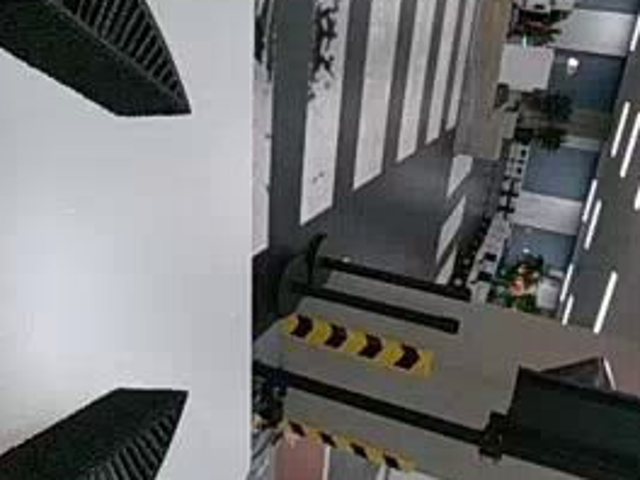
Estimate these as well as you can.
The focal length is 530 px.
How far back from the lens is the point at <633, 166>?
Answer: 28.4 feet
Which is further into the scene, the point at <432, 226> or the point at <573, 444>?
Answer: the point at <432, 226>
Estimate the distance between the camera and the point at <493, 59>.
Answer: 22.4 feet
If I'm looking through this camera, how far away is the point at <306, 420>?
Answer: 9.5 feet
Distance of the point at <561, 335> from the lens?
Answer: 9.2 feet
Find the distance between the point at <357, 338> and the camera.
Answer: 8.6 feet
